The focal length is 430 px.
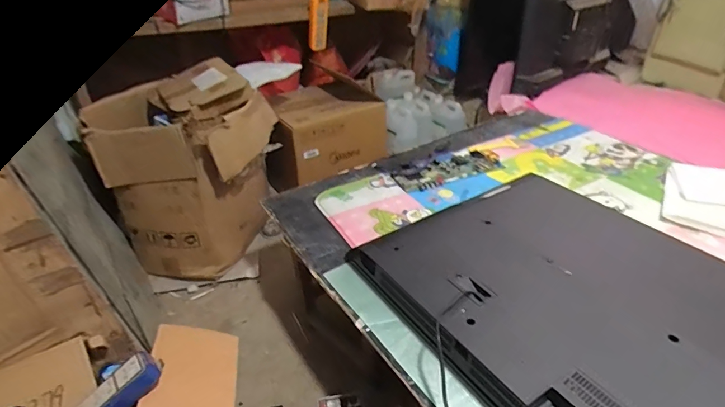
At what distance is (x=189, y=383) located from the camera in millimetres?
640

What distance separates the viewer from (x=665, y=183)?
3.309 feet

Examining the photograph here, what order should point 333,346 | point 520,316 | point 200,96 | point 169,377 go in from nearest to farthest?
point 169,377, point 520,316, point 333,346, point 200,96

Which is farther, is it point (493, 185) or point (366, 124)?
point (366, 124)

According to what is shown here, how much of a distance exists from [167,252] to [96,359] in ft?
1.546

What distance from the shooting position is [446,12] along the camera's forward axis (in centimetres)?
173.0

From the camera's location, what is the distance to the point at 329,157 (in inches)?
55.79

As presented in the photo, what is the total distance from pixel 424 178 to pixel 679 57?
1.398m

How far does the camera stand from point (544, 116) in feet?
4.684

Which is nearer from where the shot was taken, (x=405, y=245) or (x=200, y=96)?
(x=405, y=245)

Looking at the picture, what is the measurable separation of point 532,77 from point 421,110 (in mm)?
436

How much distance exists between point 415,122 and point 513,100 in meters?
0.389

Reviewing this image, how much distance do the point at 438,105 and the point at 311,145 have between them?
642 mm

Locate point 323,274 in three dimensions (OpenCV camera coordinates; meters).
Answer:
(-0.076, 0.138, 0.834)

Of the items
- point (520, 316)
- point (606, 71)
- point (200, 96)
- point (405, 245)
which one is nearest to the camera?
point (520, 316)

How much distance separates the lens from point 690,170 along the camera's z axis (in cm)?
103.6

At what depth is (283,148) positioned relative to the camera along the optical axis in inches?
50.69

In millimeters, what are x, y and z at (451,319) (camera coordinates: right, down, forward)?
(136, 177, 656)

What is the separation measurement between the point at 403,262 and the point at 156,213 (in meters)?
0.663

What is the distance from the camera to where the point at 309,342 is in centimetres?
99.0

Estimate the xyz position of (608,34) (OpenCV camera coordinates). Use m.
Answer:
(1.079, -0.741, 1.879)

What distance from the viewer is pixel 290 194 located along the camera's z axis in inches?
43.41
